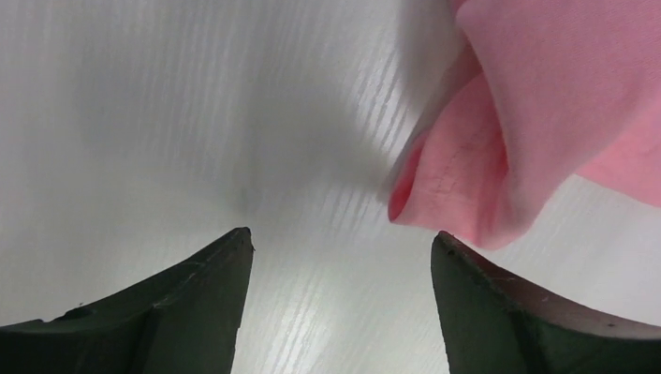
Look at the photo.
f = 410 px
Query: How far away does the pink cloth near (580,75) sit from the point where this was shot in centimetres?
Result: It's 11.2 centimeters away.
Query: Kindly provide the distance between the pink cloth near (580,75) and pixel (167,321). I need it in centimetres.
Result: Best guess: 12.2 centimeters.
Query: So is pixel (34,16) further from the camera than 21 centimeters, would you say?
Result: No
Query: Say how far pixel (637,228) is from pixel (241,288). I need it in centimetres.
Result: ~20.0 centimeters
Query: depth of pixel (25,99)
I need it in centimetres.
Result: Estimated at 12.4 centimeters.
Query: Distance between pixel (34,16) and pixel (25,99) please
I need it in centimetres.
Result: I'd say 2.5 centimeters.
Query: Camera-to-pixel (241,288) range in centimetres?
Result: Somewhere near 13.5 centimeters.
